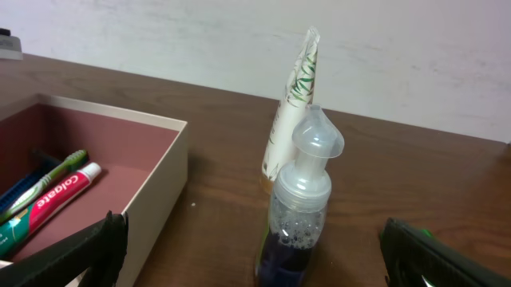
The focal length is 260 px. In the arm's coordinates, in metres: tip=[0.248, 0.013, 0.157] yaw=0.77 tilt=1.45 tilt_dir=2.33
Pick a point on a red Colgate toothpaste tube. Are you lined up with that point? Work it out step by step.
Red Colgate toothpaste tube: at (17, 229)
Going straight down, the gripper lands: below the image
Gap right in the image ≈ -0.205 m
Gap up in the image ≈ 0.094 m
Image right, in the arm's axes = (cos(yaw), sin(yaw)) = (cos(0.77), sin(0.77)) = (0.718, 0.696)
Image up, in the arm's axes = (-sin(yaw), cos(yaw)) = (-0.696, 0.718)
Move = gap right * image right + gap up * image up = -0.205 * (0.718, 0.696) + 0.094 * (-0.696, 0.718) = (-0.213, -0.075) m
New position = tip + move = (0.248, 0.013) + (-0.213, -0.075) = (0.035, -0.062) m
Length of the move = sqrt((-0.213)^2 + (-0.075)^2) = 0.226 m
Lined up (within 0.02 m)? 0.226 >= 0.02, so no
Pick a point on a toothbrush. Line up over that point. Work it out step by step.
Toothbrush: at (75, 160)
Going straight down, the gripper lands: below the image
Gap right in the image ≈ -0.205 m
Gap up in the image ≈ 0.188 m
Image right, in the arm's axes = (cos(yaw), sin(yaw)) = (cos(0.77), sin(0.77)) = (0.718, 0.696)
Image up, in the arm's axes = (-sin(yaw), cos(yaw)) = (-0.696, 0.718)
Move = gap right * image right + gap up * image up = -0.205 * (0.718, 0.696) + 0.188 * (-0.696, 0.718) = (-0.278, -0.008) m
New position = tip + move = (0.248, 0.013) + (-0.278, -0.008) = (-0.030, 0.005) m
Length of the move = sqrt((-0.278)^2 + (-0.008)^2) = 0.278 m
Already lined up (within 0.02 m)? 0.278 >= 0.02, so no
